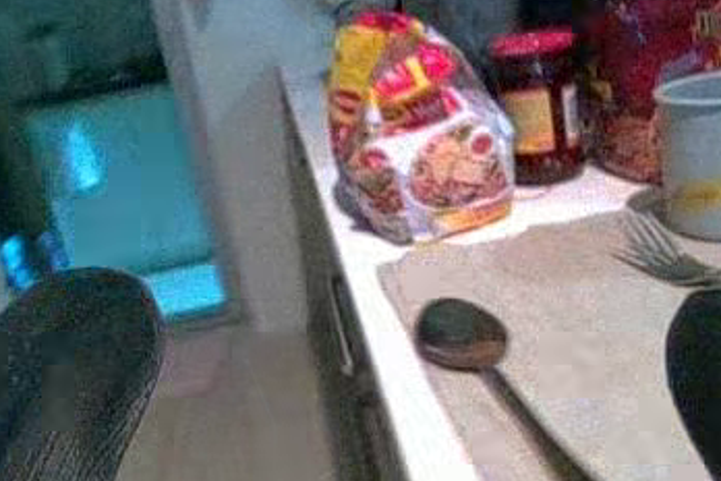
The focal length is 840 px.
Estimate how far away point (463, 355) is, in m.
0.368
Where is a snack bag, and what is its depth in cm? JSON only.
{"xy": [419, 137], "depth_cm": 52.7}
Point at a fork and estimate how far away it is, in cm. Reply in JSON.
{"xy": [651, 251], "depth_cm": 45.2}
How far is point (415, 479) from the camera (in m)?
0.302
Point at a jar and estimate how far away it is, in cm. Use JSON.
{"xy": [535, 86], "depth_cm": 58.7}
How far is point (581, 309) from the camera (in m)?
0.403
